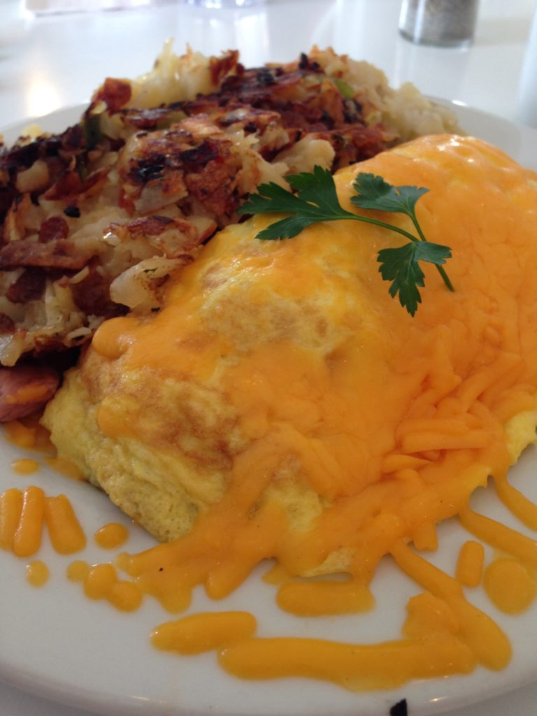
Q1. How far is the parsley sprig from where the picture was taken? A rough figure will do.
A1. 11 in or so.

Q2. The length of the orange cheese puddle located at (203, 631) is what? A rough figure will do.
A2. 1 in end to end.

